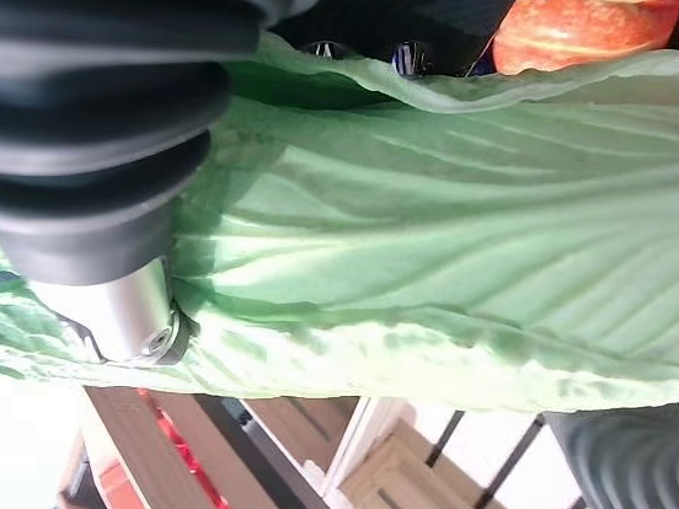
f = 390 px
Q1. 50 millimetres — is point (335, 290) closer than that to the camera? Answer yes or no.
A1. no

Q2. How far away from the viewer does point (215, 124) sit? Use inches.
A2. 3.4 inches

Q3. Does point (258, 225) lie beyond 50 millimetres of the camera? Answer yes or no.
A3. yes

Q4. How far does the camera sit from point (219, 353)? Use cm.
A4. 9.4 centimetres

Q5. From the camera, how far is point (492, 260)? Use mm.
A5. 88 millimetres

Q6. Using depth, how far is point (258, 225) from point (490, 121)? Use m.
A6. 0.056 metres

